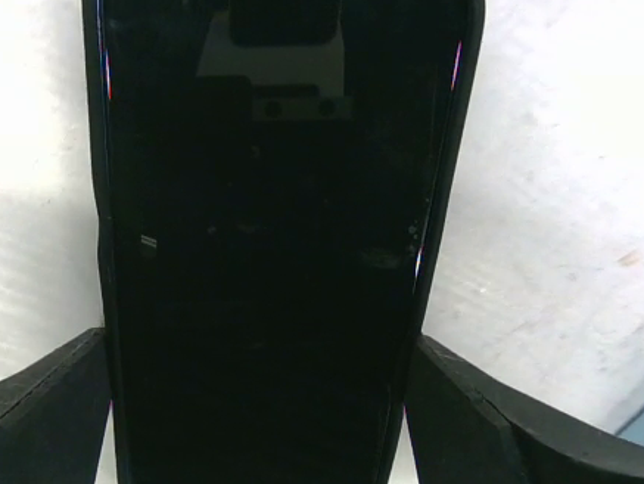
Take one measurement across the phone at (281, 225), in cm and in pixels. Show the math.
Actual span ≈ 7.5 cm
Edge pixels: (99, 225), (444, 225)
Apparent span = 444 - 99 = 345 px
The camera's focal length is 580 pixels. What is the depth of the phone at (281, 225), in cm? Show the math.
Distance = focal length · actual span / apparent span = 580 · 7.5 / 345 = 12.6 cm
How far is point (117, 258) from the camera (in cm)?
12.6
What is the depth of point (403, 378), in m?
0.143
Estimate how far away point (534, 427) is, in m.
0.086
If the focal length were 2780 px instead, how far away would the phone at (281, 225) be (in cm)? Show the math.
Distance = focal length · actual span / apparent span = 2780 · 7.5 / 345 = 60.4 cm
